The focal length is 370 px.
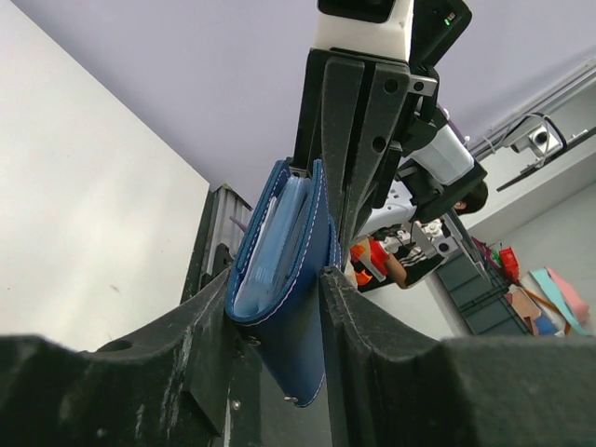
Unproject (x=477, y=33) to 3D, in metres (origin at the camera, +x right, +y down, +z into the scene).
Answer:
(0.327, -0.358, 0.666)

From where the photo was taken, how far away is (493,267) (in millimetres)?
2507

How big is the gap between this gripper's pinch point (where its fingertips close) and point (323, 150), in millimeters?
93

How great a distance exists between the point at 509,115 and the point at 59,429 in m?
0.902

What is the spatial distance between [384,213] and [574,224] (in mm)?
2668

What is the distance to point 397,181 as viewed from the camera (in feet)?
1.899

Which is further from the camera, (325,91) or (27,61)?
(27,61)

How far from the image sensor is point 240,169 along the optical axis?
2.654 feet

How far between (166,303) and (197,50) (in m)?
0.466

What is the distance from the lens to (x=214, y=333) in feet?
0.301

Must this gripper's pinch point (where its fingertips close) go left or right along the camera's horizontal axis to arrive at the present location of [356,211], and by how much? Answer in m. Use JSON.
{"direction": "right", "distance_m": 0.039}

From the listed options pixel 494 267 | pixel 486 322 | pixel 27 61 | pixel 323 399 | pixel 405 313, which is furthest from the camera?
pixel 405 313

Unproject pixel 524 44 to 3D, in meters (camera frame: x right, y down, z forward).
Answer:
(0.427, -0.350, 0.686)

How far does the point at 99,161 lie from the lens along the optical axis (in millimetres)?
520

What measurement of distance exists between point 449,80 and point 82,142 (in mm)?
656

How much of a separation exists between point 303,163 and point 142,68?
0.565 m

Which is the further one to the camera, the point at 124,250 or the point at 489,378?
the point at 124,250

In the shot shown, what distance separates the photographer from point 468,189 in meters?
0.546

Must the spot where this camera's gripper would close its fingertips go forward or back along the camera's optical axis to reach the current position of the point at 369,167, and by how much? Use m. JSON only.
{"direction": "forward", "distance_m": 0.064}

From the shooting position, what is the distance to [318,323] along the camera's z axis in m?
0.159

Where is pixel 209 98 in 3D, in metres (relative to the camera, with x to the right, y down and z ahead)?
(-0.180, -0.255, 0.715)

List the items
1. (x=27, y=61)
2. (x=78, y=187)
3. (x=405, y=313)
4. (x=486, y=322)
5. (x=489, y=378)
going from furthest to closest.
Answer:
(x=405, y=313)
(x=486, y=322)
(x=27, y=61)
(x=78, y=187)
(x=489, y=378)

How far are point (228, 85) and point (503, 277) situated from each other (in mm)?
2375

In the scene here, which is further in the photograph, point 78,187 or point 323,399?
point 323,399

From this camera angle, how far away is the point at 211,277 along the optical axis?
1.906 ft

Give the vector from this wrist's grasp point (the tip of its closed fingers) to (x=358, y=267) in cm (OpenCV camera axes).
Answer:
(19.0, 10.8, 101.6)

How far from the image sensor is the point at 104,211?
47.2cm
